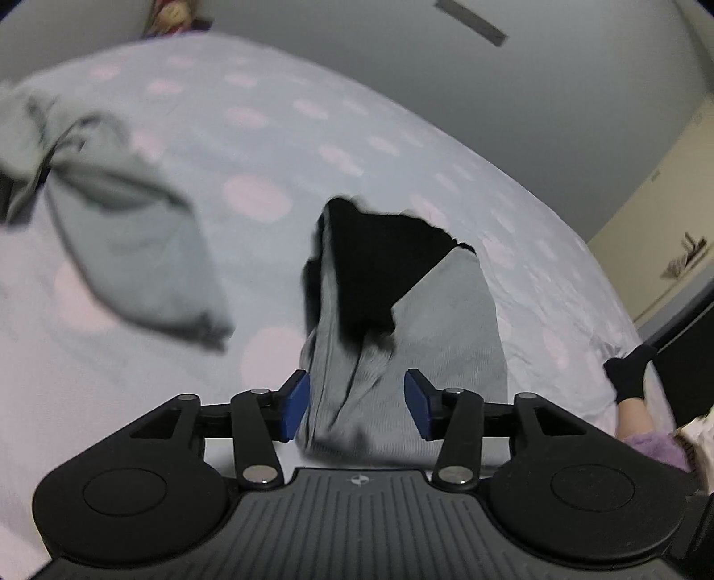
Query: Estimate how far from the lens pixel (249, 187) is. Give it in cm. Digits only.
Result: 30.1
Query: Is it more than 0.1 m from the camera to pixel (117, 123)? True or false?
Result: True.
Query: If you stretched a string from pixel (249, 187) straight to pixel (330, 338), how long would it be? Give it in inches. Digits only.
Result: 7.2
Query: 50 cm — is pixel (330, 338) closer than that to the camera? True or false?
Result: True.
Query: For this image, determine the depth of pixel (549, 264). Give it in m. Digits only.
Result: 0.620
